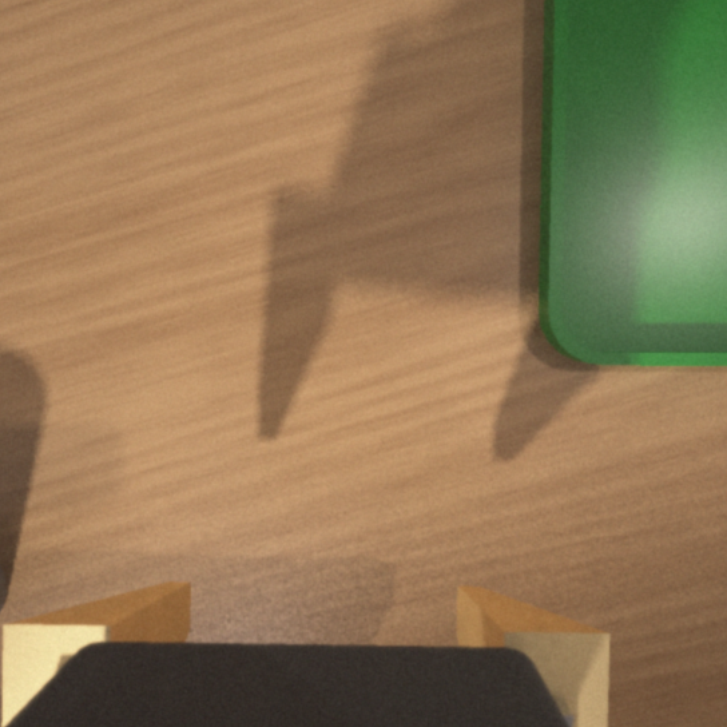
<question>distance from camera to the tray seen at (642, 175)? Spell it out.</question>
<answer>eighteen centimetres</answer>
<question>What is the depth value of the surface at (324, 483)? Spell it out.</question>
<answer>twenty centimetres</answer>
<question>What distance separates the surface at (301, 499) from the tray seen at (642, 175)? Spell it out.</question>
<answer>seventeen centimetres</answer>
